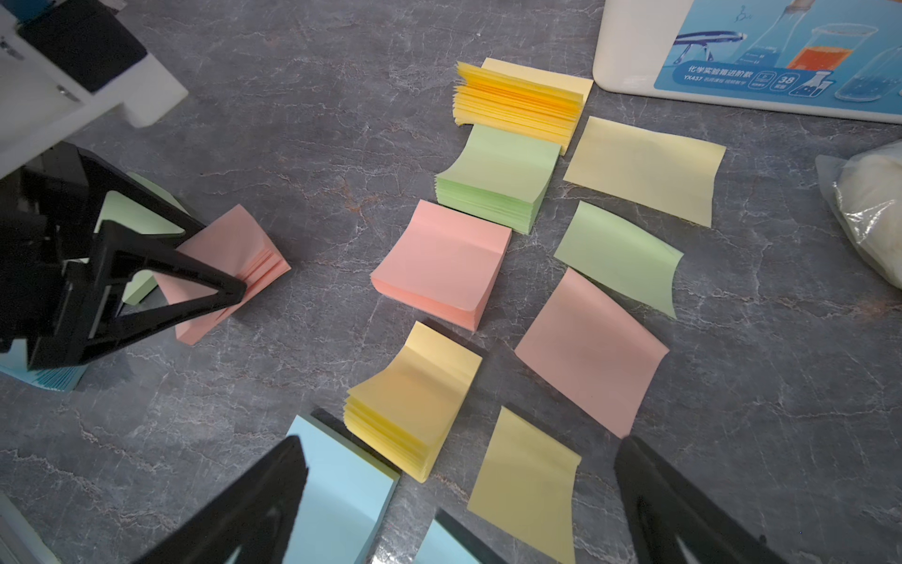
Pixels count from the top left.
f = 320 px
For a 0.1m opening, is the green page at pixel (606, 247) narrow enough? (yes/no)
yes

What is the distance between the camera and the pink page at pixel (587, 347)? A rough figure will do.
0.21m

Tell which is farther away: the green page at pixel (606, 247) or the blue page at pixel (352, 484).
the green page

